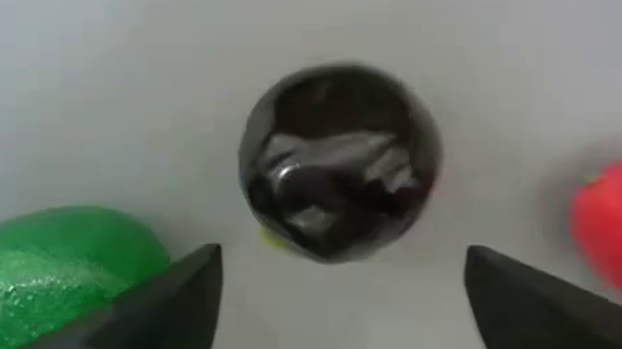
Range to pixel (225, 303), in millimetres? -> It's 204 mm away.
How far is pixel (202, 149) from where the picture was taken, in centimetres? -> Roughly 18.3 cm.
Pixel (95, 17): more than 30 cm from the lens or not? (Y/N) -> N
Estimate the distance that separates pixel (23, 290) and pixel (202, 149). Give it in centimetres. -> Approximately 8.0 cm.
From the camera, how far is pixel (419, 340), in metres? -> Roughly 0.205 m from the viewpoint.
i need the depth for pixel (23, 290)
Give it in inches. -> 5.7 in from the camera.
